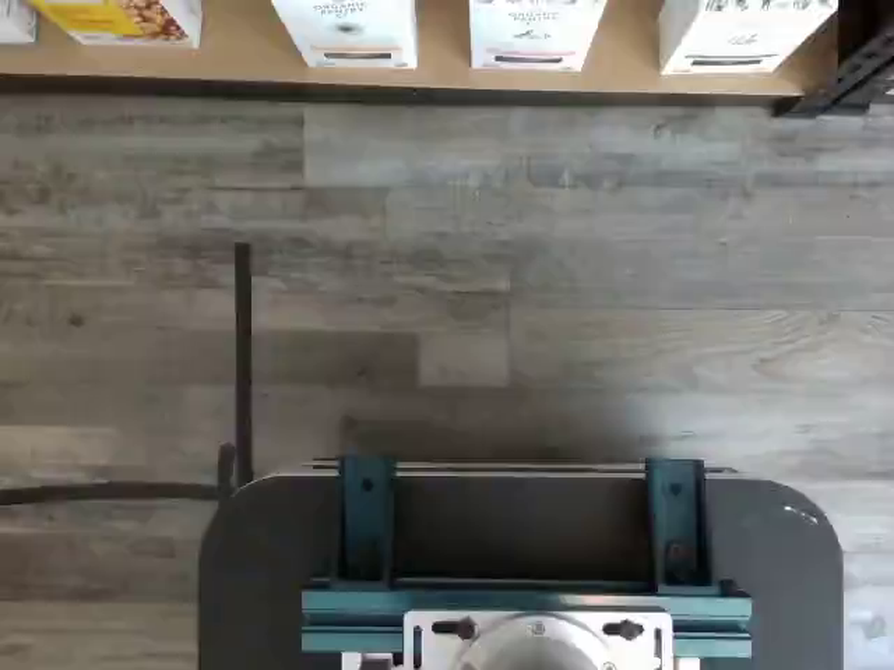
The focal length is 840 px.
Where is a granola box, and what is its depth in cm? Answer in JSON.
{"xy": [94, 21], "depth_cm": 85.6}
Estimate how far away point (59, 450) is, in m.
1.004
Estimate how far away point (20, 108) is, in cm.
100.5
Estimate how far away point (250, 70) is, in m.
0.926
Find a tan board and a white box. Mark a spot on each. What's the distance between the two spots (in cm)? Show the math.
Tan board: at (246, 45), depth ≈ 92.6 cm
White box: at (706, 35), depth ≈ 79.4 cm
Gap in the image plane ≈ 46.5 cm
Depth gap = 92.6 - 79.4 = 13.2 cm
Total distance = √(gap in the image plane² + depth gap²) = √(46.5² + 13.2²) = 48.3 cm
